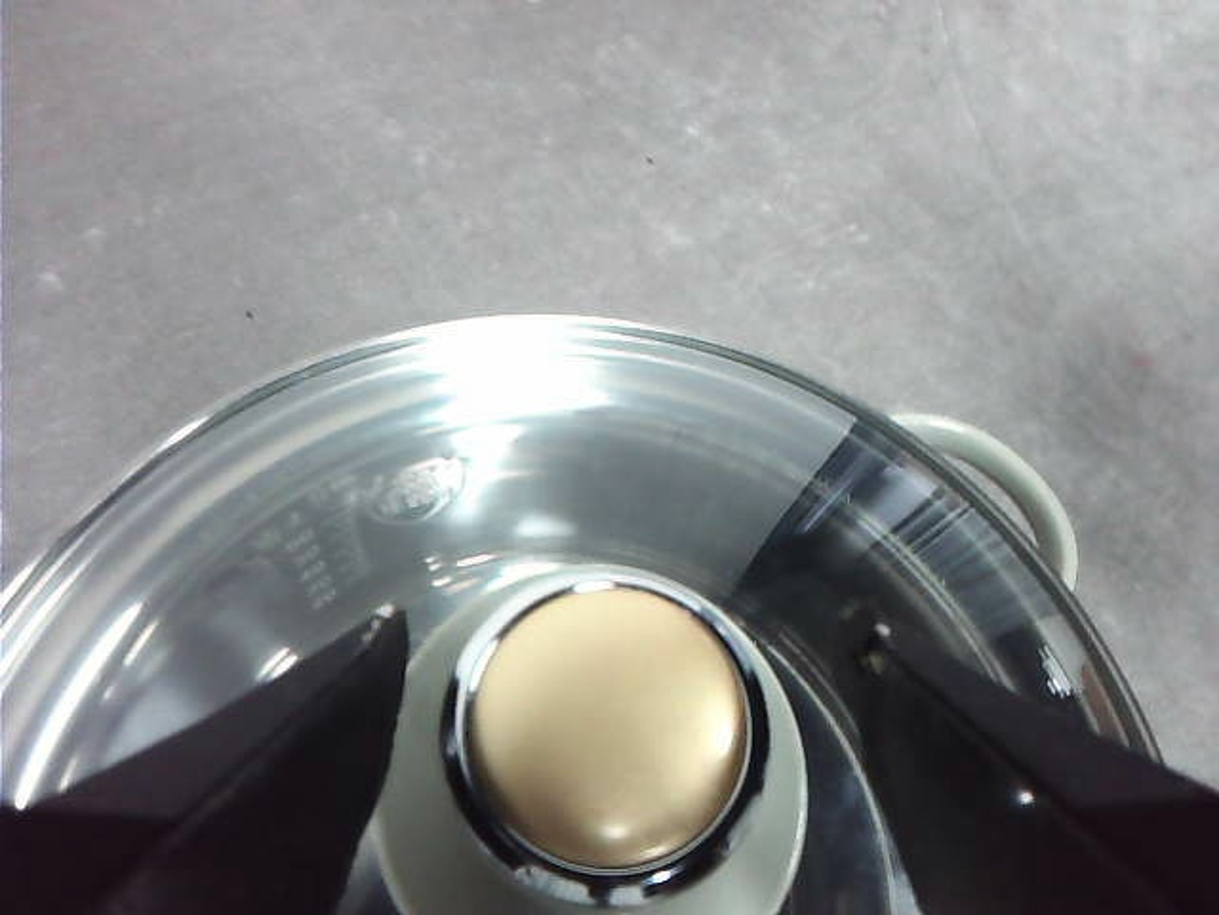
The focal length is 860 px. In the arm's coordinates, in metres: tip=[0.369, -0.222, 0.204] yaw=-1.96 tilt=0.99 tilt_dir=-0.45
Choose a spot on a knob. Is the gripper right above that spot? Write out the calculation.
Knob: pixel (606, 715)
Where the gripper would land: (623, 633)
Offset right in the image ≈ -0.002 m
Offset up in the image ≈ -0.015 m
Image right, in the arm's axes = (cos(yaw), sin(yaw)) = (cos(-1.96), sin(-1.96)) = (-0.379, -0.925)
Image up, in the arm's axes = (-sin(yaw), cos(yaw)) = (0.925, -0.379)
Move = offset right * image right + offset up * image up = -0.002 * (-0.379, -0.925) + (-0.015) * (0.925, -0.379) = (-0.013, 0.008) m
Goal = tip + move = (0.369, -0.222) + (-0.013, 0.008) = (0.356, -0.214) m
Distance to move = sqrt((-0.013)^2 + 0.008^2) = 0.015 m
Lined up (within 0.02 m)? 0.015 < 0.02, so yes
